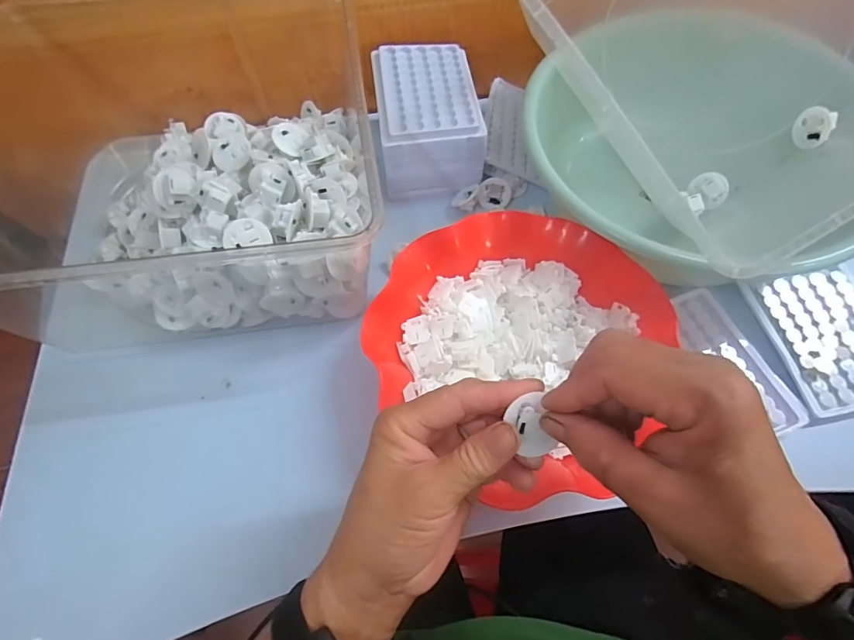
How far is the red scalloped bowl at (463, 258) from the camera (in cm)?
36.2
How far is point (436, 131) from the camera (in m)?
0.428
